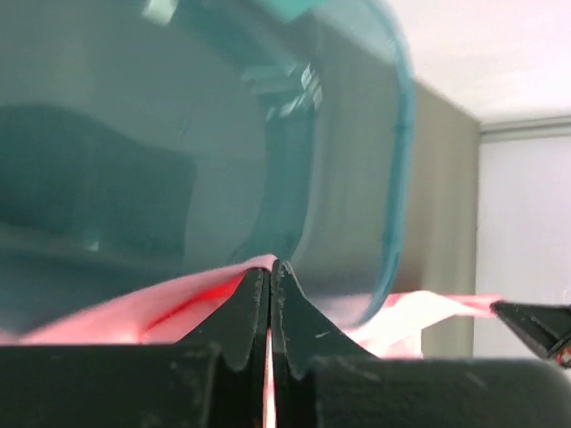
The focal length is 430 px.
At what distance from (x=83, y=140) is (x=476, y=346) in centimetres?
82.5

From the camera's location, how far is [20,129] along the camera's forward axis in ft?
0.726

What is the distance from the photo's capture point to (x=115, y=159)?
0.866 feet

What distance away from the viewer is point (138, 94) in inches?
10.88

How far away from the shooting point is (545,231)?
0.799 m

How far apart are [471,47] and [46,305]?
49.3 cm

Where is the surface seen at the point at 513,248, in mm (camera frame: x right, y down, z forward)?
(429, 66, 827)

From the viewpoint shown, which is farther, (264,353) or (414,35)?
(414,35)

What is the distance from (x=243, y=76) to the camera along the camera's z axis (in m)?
0.347

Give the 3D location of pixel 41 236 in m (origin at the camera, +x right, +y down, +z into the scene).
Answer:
(-0.134, 0.012, 0.229)

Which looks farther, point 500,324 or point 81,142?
point 500,324

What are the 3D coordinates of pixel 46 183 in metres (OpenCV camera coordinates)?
(-0.132, -0.017, 0.232)

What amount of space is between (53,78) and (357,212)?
0.858ft

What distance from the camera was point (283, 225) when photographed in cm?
38.1

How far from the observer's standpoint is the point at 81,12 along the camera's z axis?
245 millimetres

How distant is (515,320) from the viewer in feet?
1.735

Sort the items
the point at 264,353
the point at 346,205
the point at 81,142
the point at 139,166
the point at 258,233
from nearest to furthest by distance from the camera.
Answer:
the point at 264,353 < the point at 81,142 < the point at 139,166 < the point at 258,233 < the point at 346,205

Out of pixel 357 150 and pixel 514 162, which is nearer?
pixel 357 150

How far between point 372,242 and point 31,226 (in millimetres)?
259

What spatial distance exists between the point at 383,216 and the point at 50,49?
10.88 inches

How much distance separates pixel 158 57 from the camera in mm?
287

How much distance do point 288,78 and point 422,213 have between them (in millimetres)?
330

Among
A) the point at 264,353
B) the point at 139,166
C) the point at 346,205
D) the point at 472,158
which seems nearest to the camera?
the point at 264,353
